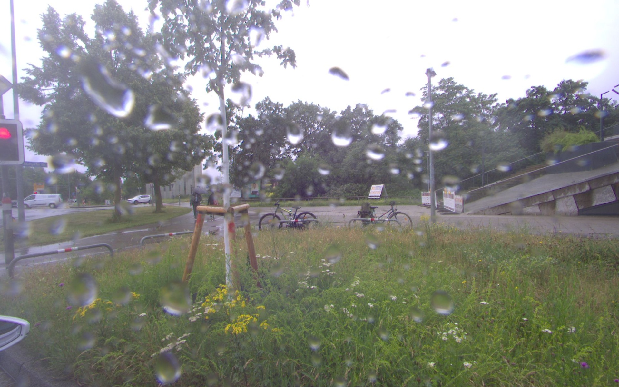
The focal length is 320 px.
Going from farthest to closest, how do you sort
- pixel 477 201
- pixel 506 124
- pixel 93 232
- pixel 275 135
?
pixel 275 135, pixel 506 124, pixel 477 201, pixel 93 232

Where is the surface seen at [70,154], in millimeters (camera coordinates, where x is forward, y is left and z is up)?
(17821, 13466, 2402)

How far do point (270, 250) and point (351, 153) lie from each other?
126ft

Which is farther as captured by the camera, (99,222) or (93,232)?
(99,222)

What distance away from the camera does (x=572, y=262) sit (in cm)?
492

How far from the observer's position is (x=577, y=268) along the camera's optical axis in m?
4.44

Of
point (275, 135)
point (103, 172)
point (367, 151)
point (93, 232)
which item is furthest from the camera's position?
point (275, 135)

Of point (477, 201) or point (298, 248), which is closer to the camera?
point (298, 248)

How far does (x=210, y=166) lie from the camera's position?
4843cm

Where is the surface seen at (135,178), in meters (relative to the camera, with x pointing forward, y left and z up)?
(28.26, 15.55, 1.81)

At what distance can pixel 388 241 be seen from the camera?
6.65 metres

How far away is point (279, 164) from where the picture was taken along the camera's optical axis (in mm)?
44175

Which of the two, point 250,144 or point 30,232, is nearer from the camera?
point 30,232

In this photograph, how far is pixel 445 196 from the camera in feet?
61.5

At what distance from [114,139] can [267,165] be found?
116 ft

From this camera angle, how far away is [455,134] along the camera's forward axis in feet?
129

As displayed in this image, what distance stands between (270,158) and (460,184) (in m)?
26.8

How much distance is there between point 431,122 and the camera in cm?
853

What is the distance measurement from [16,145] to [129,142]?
8173mm

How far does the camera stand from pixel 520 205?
13.9 meters

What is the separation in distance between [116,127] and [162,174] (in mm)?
14727

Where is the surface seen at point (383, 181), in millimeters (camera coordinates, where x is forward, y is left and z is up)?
(41636, -9698, 2328)

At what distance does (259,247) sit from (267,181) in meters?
41.8
